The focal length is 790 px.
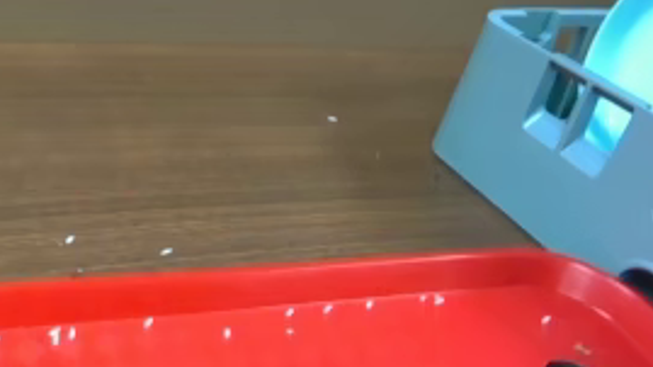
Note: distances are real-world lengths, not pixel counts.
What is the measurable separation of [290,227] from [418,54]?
0.334 m

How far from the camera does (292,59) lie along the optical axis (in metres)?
0.667

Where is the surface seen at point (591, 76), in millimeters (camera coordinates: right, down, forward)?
(142, -60, 471)

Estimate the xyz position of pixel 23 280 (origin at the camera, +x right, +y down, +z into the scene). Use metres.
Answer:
(-0.145, 0.047, 0.362)

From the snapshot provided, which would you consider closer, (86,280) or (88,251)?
(86,280)

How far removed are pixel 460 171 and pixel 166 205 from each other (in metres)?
0.211

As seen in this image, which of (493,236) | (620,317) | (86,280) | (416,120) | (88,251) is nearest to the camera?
(86,280)

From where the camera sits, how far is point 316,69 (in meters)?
0.663

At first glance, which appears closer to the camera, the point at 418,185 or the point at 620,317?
the point at 620,317

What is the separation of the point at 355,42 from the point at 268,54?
0.099 m

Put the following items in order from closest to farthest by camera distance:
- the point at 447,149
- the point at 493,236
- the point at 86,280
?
the point at 86,280 → the point at 493,236 → the point at 447,149

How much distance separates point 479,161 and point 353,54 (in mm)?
206

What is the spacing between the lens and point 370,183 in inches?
20.55

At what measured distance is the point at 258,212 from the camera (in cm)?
46.3

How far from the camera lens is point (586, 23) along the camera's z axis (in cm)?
58.6

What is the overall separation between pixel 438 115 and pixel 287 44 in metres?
0.146

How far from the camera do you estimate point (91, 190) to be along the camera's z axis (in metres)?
0.439

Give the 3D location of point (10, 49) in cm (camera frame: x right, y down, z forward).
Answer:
(-24.0, -10.2, 56.6)

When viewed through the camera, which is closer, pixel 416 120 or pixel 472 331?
pixel 472 331

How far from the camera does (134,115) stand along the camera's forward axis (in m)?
0.523

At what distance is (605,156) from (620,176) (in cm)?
2.0

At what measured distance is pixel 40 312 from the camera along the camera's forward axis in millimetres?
335

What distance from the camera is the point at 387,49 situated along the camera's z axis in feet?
2.420
